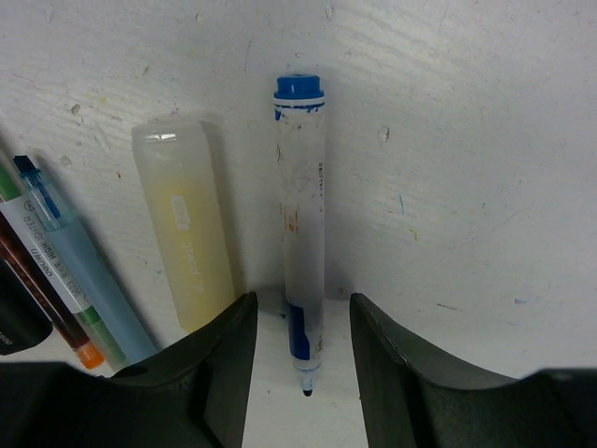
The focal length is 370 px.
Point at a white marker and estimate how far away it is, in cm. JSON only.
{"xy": [299, 100], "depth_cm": 10.3}
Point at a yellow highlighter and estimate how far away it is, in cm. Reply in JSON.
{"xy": [171, 151], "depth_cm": 12.1}
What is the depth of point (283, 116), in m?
0.106
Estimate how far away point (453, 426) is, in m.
0.055
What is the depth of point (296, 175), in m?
0.113
